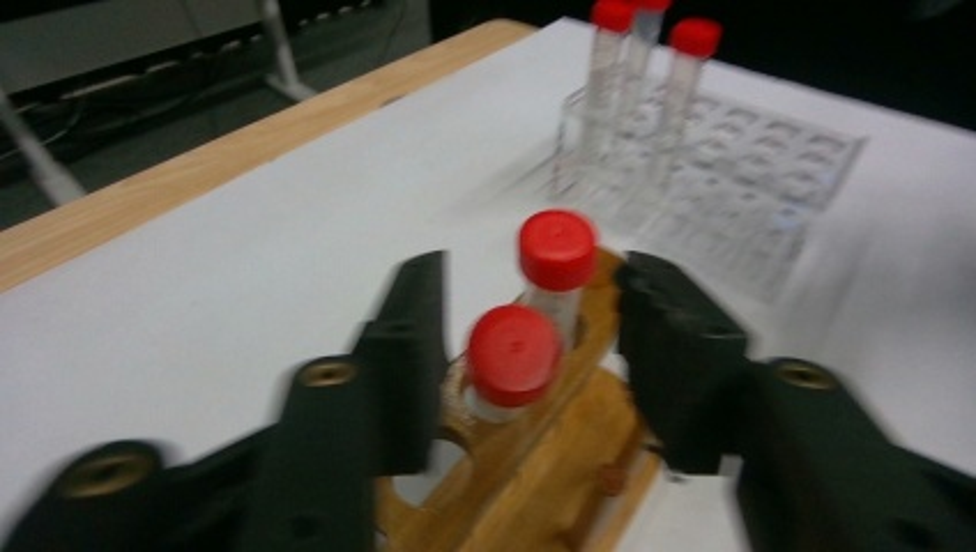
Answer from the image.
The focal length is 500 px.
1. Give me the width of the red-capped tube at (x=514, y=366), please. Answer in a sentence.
From the image, the width of the red-capped tube at (x=514, y=366) is estimated at 1.9 cm.
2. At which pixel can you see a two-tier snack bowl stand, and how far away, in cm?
This photo doesn't show any two-tier snack bowl stand.
